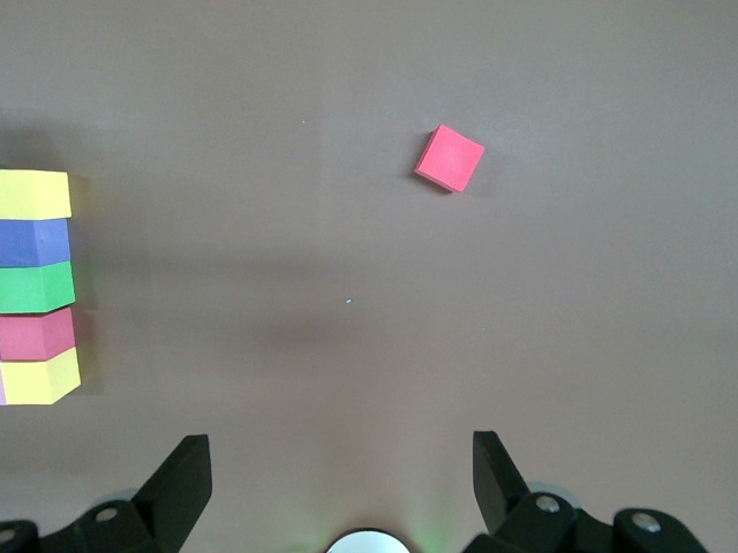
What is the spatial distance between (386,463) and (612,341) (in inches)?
14.93

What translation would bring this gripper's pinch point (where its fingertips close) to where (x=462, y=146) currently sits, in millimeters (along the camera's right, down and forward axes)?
(120, -218, 372)

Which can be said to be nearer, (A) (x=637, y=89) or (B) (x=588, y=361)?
(A) (x=637, y=89)

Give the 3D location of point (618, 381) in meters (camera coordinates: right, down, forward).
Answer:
(0.363, 0.153, 0.651)

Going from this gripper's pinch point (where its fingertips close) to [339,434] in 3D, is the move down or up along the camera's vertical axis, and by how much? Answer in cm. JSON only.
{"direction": "down", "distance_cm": 17.6}

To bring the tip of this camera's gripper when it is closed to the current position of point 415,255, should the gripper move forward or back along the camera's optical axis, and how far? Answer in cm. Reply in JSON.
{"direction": "forward", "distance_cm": 45.2}

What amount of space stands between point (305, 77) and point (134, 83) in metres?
0.222

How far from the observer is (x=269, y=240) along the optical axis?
2.008 feet

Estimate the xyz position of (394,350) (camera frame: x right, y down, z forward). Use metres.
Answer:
(0.033, 0.104, 0.643)

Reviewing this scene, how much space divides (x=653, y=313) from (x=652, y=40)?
0.362 metres

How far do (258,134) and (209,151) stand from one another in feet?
0.231

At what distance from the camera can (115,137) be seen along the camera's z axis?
1.923ft

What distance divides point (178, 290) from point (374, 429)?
0.349 m

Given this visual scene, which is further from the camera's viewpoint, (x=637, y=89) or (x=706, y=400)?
(x=706, y=400)

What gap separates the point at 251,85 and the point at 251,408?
0.452 m

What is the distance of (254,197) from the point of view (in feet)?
1.971

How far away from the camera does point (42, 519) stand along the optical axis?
703mm

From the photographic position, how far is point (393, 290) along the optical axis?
626 millimetres

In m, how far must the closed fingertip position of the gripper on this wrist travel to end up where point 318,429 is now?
0.535

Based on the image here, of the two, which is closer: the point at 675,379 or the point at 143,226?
the point at 143,226

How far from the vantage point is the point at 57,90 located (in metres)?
0.575

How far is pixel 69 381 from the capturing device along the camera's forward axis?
633 mm

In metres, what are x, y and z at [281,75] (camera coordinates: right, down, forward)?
(-0.115, -0.261, 0.570)

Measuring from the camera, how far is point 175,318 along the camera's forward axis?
2.083 ft

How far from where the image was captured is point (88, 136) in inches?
23.07
